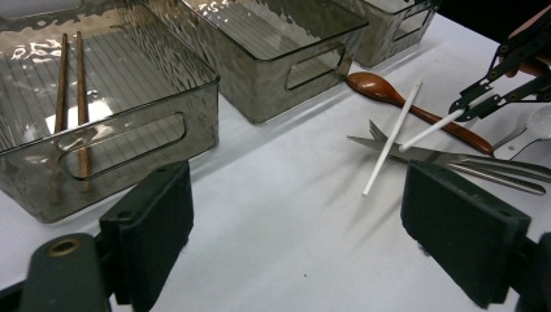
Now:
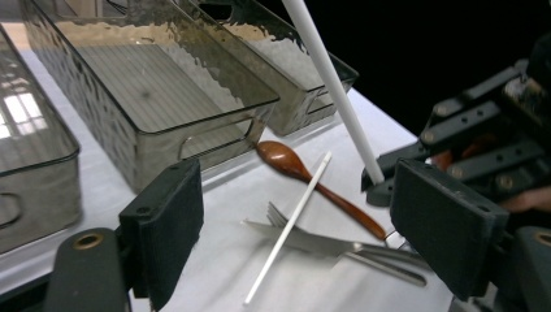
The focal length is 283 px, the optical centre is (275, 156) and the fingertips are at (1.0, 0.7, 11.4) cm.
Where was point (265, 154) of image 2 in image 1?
[356, 84]
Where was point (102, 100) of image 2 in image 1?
[217, 44]
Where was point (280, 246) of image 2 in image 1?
[384, 157]
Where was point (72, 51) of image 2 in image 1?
[189, 11]
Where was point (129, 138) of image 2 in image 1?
[245, 71]
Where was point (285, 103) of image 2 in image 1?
[370, 33]
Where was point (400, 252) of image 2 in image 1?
[513, 164]
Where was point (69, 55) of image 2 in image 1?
[187, 15]
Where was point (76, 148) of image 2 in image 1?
[216, 76]
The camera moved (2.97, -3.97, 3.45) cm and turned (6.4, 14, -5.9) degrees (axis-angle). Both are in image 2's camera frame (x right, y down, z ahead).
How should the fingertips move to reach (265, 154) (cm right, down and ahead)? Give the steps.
Same point in image 1: (356, 84)
Lens distortion: small
Corrected for the turn = (356, 84) rotated by (-6.4, -14, 5.9) degrees = (289, 124)
Shift in y = 124 − 154 = -30 px
Pixels from centre = 124 − 156 = -32 px
Depth = (focal length × move down − pixels from centre × move ahead) / shift = (283 × (-3.97) − (-32) × 3.45) / (-30) = (-1123.51 − (-110.4)) / (-30) = -1013.11 / (-30) = 33.8 cm
Right of the camera = (x − centre x) × depth / focal length = (265 − 275) × 33.8 / 283 = -1.2 cm
Down from the camera = (y − centre y) × depth / focal length = (154 − 156) × 33.8 / 283 = -0.2 cm
From the fingertips = (right, down, depth) − fingertips = (-1.2, -0.2, 33.8) − (1.0, 0.7, 11.4) = (-2.2, -0.9, 22.4) cm
Between the fingers? no
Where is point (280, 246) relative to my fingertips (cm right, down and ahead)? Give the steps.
Same point in image 1: (384, 157)
Lens distortion: small
Corrected for the turn = (384, 157) rotated by (-6.4, -14, 5.9) degrees = (308, 195)
Shift in y = 195 − 246 = -51 px
Pixels from centre = 195 − 156 = 39 px
Depth = (focal length × move down − pixels from centre × move ahead) / shift = (283 × (-3.97) − 39 × 3.45) / (-51) = (-1123.51 − 134.55) / (-51) = -1258.06 / (-51) = 24.7 cm
Right of the camera = (x − centre x) × depth / focal length = (280 − 275) × 24.7 / 283 = 0.4 cm
Down from the camera = (y − centre y) × depth / focal length = (246 − 156) × 24.7 / 283 = 7.9 cm
From the fingertips = (right, down, depth) − fingertips = (0.4, 7.9, 24.7) − (1.0, 0.7, 11.4) = (-0.6, 7.2, 13.3) cm
Between the fingers? no
